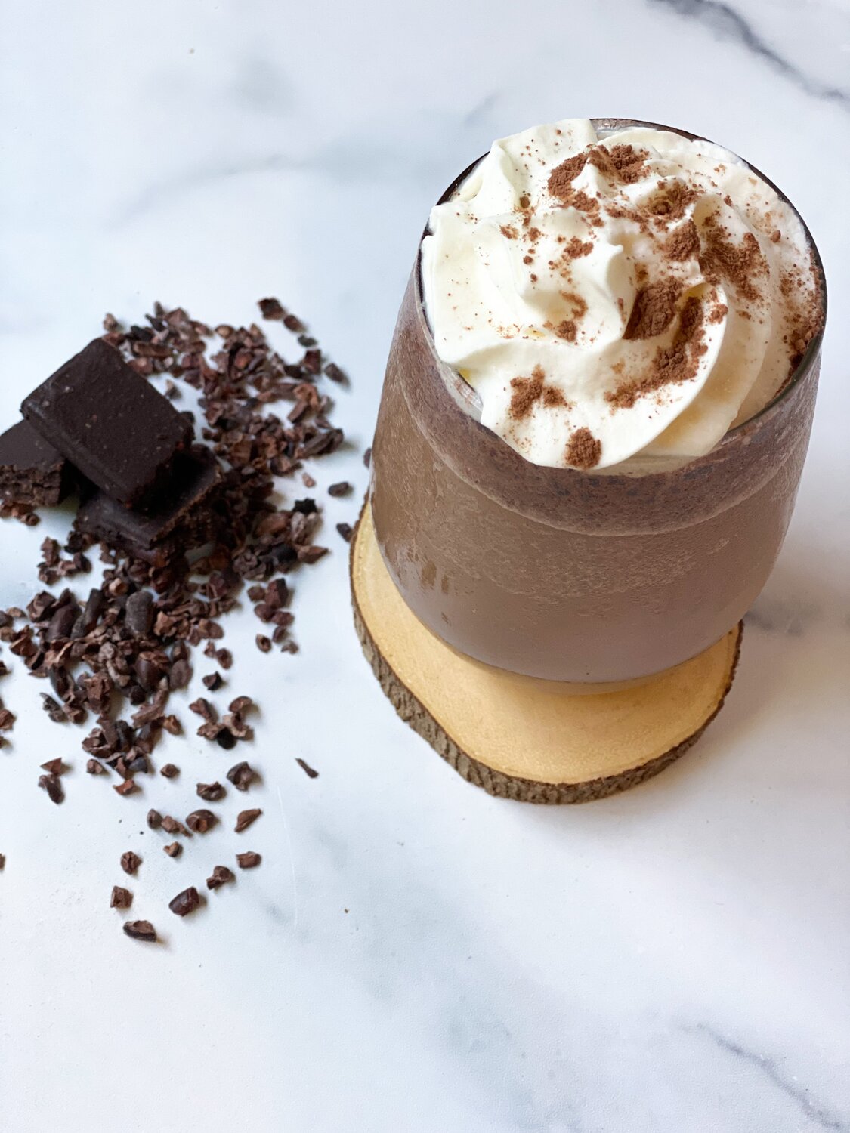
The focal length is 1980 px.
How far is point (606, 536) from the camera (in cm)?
38.2
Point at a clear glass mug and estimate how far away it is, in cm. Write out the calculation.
Location: (573, 523)
Opposite edges: (369, 495), (777, 550)
Apparent span = √((777 - 369)² + (550 - 495)²) = 412 px
Real span ≈ 8.2 cm
Depth = focal length · real span / apparent span = 1980 · 8.2 / 412 = 39.4 cm
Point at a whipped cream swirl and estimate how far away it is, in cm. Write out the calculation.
Location: (616, 292)
Opposite edges: (421, 269), (820, 316)
Apparent span = √((820 - 421)² + (316 - 269)²) = 402 px
Real span ≈ 7.5 cm
Depth = focal length · real span / apparent span = 1980 · 7.5 / 402 = 36.9 cm
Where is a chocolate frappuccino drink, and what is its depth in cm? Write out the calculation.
Location: (598, 401)
Opposite edges: (534, 673), (661, 129)
Apparent span = √((661 - 534)² + (673 - 129)²) = 559 px
Real span ≈ 10.6 cm
Depth = focal length · real span / apparent span = 1980 · 10.6 / 559 = 37.5 cm
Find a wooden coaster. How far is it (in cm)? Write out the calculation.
Location: (527, 708)
Opposite edges: (364, 650), (684, 752)
Apparent span = √((684 - 364)² + (752 - 650)²) = 336 px
Real span ≈ 8.0 cm
Depth = focal length · real span / apparent span = 1980 · 8.0 / 336 = 47.1 cm
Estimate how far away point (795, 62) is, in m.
0.58
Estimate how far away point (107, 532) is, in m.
0.50
